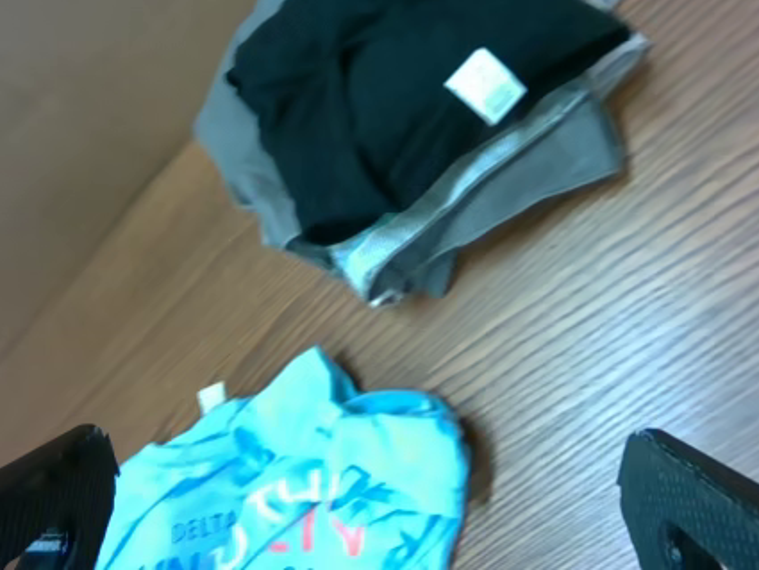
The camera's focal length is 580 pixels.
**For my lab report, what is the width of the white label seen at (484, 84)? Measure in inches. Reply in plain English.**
Measured across, the white label seen at (484, 84) comes to 1.4 inches.

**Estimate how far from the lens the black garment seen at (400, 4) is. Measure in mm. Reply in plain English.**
The z-distance from the camera to the black garment seen at (400, 4) is 369 millimeters.

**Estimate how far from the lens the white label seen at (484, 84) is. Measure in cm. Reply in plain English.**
The camera sees the white label seen at (484, 84) at a depth of 31.4 centimeters.

